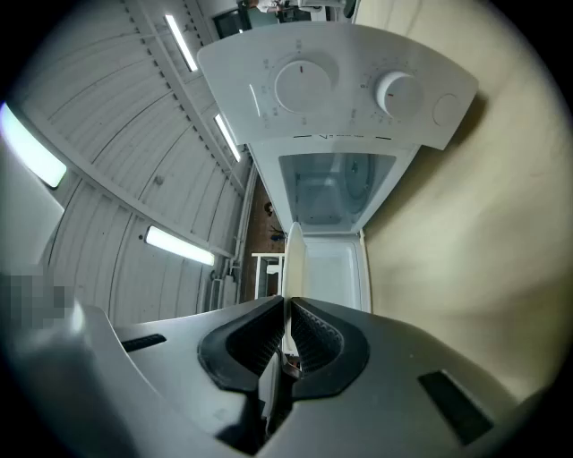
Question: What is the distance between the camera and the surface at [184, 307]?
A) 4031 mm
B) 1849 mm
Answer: B

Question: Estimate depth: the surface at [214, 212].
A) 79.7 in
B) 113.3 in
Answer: B

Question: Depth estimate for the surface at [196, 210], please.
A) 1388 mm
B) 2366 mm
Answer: B

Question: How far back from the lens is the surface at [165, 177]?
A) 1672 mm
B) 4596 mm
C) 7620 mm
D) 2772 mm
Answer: A

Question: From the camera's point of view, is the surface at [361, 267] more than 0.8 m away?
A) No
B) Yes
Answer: A

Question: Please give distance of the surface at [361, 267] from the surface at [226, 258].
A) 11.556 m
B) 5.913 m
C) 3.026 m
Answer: C

